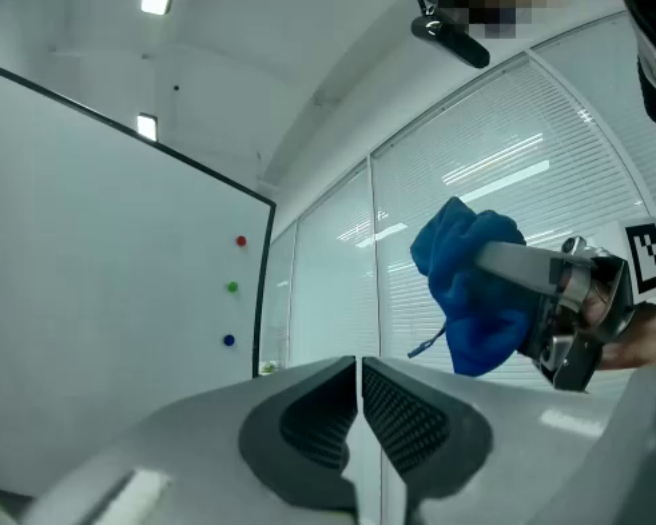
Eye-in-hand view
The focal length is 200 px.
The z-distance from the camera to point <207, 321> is 0.48 m.
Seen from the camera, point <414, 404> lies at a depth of 0.06 m.
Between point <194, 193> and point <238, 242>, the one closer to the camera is point <194, 193>.
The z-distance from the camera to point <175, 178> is 0.44 m.
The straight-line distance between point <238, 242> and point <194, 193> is 0.18 m.
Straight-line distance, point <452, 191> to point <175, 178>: 0.97 m.
